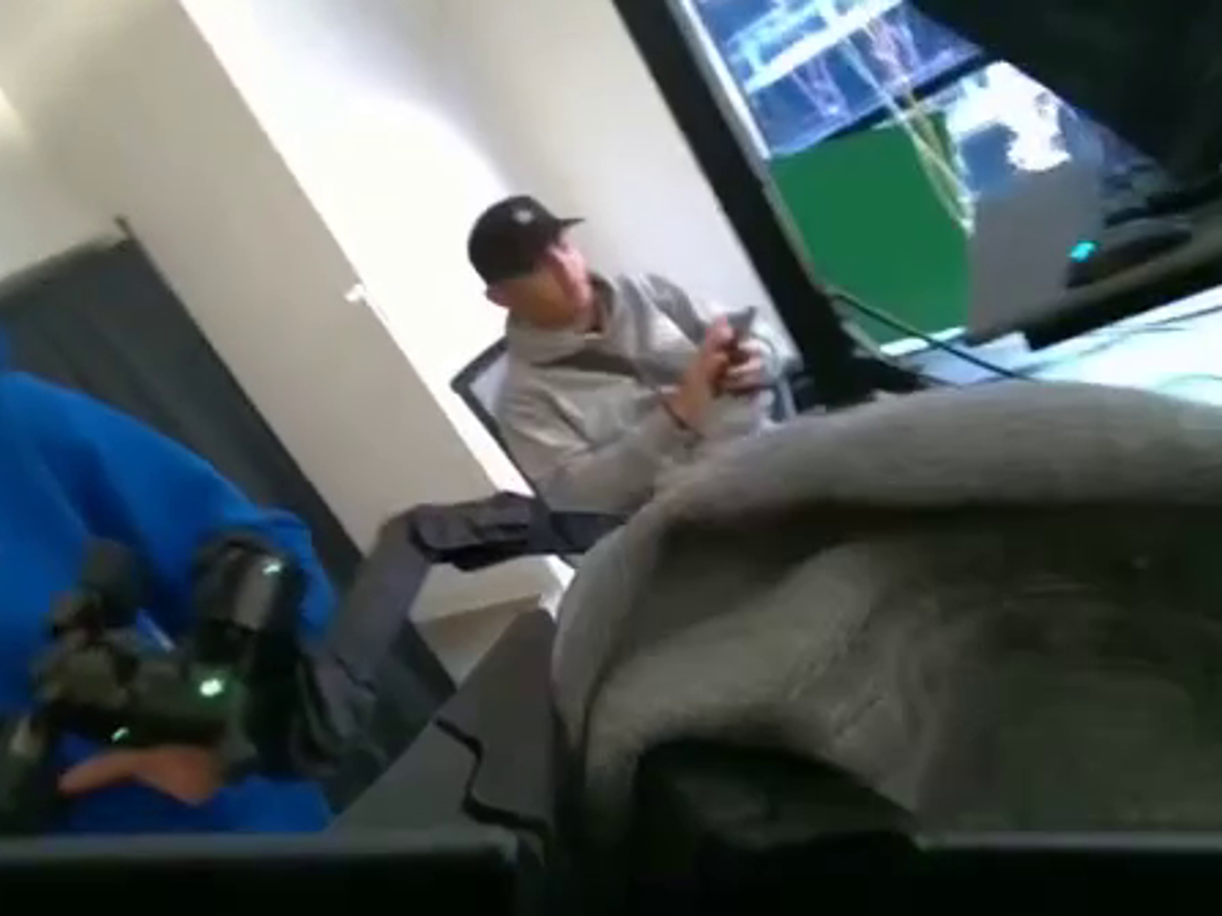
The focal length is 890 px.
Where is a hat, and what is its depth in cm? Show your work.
Position in the image: (515, 233)
Endpoints: (477, 272), (542, 206)
Size in the image = √((542 - 477)² + (272 - 206)²) = 93 px
Real size ≈ 17.5 cm
Distance = focal length × real size / size in the image = 890 × 17.5 / 93 = 167.5 cm
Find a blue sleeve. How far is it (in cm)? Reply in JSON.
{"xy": [157, 501], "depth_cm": 74.5}
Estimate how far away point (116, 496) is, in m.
0.72
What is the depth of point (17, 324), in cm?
202.0
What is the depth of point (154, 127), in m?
3.20
